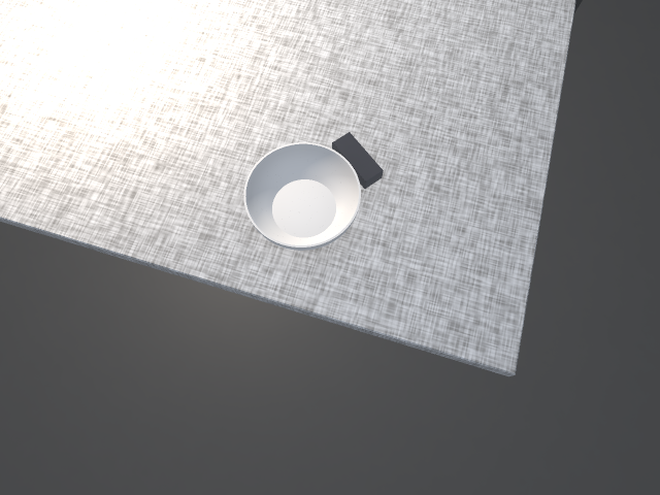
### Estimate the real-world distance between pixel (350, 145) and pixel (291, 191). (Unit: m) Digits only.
0.124

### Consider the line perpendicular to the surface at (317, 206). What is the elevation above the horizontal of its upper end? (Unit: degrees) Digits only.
90

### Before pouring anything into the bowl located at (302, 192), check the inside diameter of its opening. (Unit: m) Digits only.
0.172

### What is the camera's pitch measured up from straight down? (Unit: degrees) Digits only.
20

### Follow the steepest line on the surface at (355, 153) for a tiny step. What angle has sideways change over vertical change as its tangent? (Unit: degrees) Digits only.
90

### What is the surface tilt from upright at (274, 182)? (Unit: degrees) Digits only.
50

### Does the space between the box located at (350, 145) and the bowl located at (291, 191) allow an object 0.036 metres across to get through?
no

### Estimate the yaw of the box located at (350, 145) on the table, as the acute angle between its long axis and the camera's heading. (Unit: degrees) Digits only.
36

